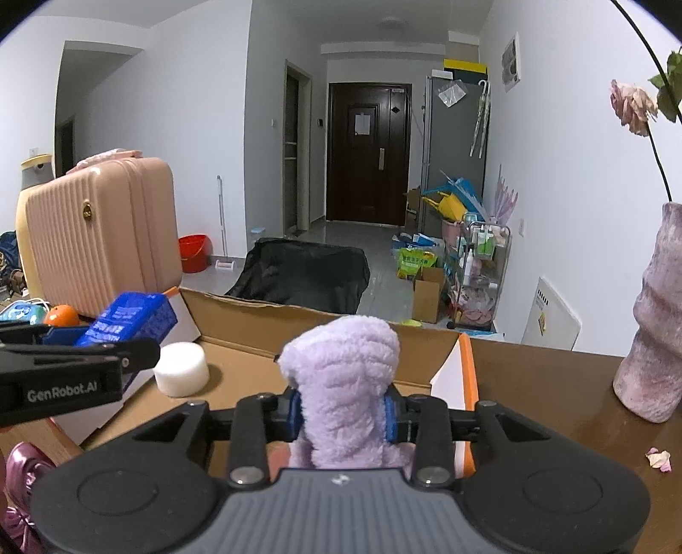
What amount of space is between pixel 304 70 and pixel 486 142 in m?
2.334

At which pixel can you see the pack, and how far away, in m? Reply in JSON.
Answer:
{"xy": [128, 320], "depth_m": 0.165}

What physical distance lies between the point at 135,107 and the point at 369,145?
10.203 feet

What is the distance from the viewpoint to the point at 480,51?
2.152m

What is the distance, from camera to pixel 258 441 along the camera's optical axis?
7.0 centimetres

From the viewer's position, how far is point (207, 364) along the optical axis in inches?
12.88

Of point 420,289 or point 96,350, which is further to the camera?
point 420,289

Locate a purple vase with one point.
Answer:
(657,324)

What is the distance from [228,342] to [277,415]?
0.286m

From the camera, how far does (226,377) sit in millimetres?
312

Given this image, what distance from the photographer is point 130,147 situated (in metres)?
2.457

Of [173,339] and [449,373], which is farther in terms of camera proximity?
[173,339]

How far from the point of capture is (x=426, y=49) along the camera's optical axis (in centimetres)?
300.9

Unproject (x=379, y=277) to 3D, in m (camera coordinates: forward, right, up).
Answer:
(2.744, 0.325, 0.264)

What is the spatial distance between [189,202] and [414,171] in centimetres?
299.4

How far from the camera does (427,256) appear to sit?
2.381 meters

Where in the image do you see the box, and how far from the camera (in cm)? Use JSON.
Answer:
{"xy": [426, 345], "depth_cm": 28.8}

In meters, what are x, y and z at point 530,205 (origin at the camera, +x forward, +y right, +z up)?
(1.292, 0.915, 0.497)

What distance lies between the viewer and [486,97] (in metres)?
2.016
